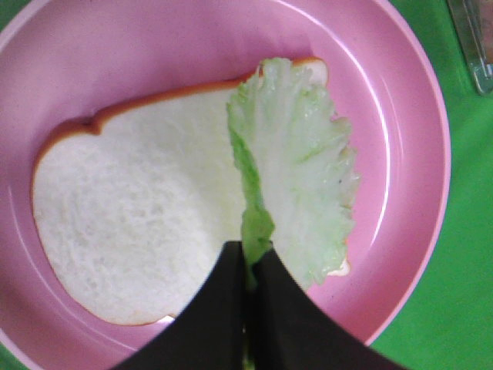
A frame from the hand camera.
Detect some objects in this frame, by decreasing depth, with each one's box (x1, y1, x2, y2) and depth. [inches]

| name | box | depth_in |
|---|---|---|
| clear plastic container | [448, 0, 493, 96] | 7.6 |
| white bread slice | [32, 79, 244, 325] | 6.1 |
| pink plate | [0, 0, 451, 370] | 5.7 |

